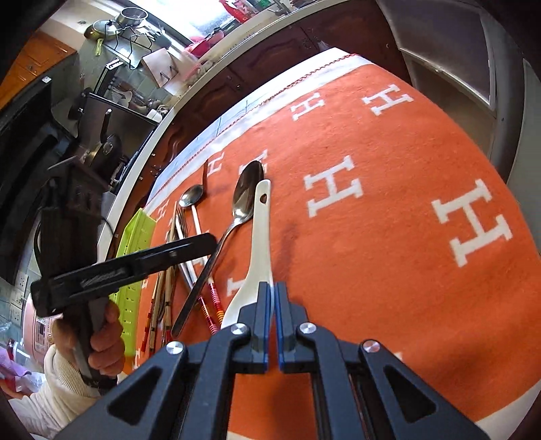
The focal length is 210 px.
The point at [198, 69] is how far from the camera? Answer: Around 903 mm
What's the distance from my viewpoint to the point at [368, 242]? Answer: Around 121 mm
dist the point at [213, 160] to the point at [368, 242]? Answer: Around 295 mm
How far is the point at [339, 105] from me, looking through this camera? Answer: Around 195 mm
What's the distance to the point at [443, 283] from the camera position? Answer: Around 81 mm
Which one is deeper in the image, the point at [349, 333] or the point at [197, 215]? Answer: The point at [197, 215]
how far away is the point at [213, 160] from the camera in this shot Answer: Around 330 mm
